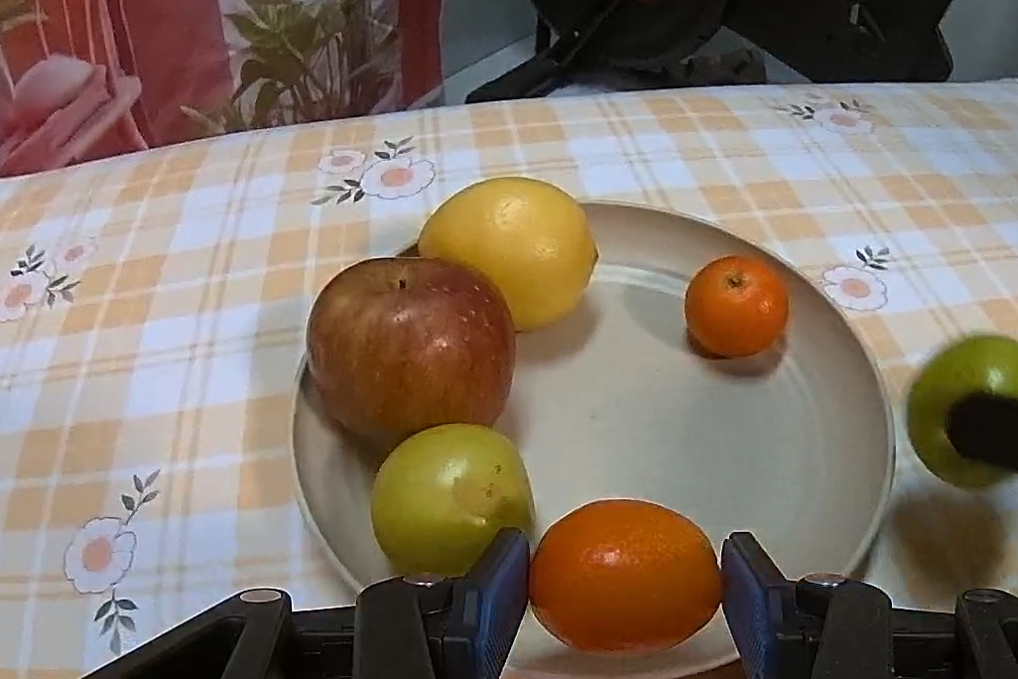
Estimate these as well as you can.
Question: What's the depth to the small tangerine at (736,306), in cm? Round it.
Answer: 26 cm.

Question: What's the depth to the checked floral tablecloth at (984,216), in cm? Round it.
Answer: 37 cm.

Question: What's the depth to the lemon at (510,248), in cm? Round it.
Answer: 25 cm.

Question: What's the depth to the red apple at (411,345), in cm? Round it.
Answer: 20 cm.

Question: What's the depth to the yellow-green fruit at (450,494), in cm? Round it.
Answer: 19 cm.

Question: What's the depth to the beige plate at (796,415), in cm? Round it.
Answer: 26 cm.

